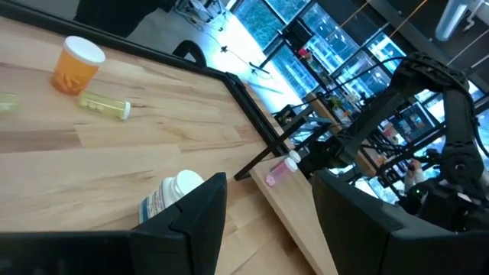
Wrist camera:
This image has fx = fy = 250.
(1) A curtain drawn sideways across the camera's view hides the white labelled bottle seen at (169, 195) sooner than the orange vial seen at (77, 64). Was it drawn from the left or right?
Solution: right
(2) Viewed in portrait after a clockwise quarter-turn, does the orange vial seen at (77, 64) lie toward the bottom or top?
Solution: top
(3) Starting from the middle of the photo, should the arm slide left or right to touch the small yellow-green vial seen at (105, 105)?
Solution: left
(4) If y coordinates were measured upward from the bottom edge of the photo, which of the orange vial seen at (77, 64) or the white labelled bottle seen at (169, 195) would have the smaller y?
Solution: the white labelled bottle
